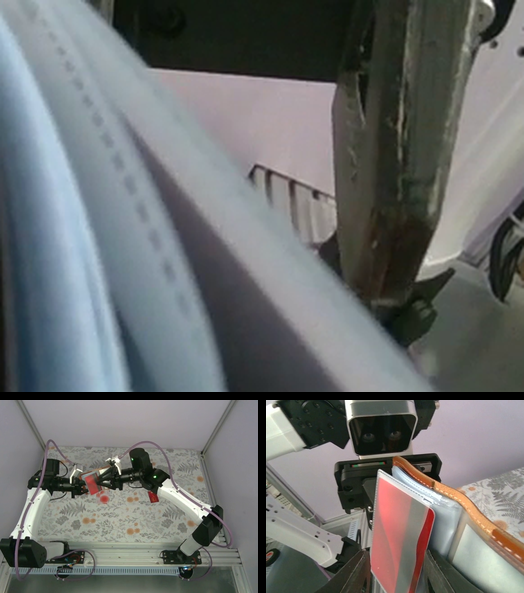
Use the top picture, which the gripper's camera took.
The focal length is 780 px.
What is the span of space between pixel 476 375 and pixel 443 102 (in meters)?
0.741

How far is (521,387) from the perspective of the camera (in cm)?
80.4

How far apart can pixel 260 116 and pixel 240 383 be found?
2.740 ft

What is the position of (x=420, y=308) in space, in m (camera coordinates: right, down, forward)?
(0.102, 0.076, 0.553)

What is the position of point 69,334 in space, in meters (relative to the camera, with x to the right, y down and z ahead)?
(-0.013, 0.010, 0.052)

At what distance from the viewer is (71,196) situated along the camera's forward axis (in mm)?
58

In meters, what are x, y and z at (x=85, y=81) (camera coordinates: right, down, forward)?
(-0.015, -0.009, 0.064)

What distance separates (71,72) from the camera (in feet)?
0.210

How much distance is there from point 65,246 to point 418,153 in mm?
42

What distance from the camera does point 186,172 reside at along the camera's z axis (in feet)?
0.203

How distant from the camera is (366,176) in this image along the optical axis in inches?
3.54

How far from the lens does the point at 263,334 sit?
0.191 feet

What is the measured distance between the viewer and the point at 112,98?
6.3 cm

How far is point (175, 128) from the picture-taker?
6.4 cm

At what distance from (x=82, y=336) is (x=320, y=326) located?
0.018 meters

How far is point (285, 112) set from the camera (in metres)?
0.888
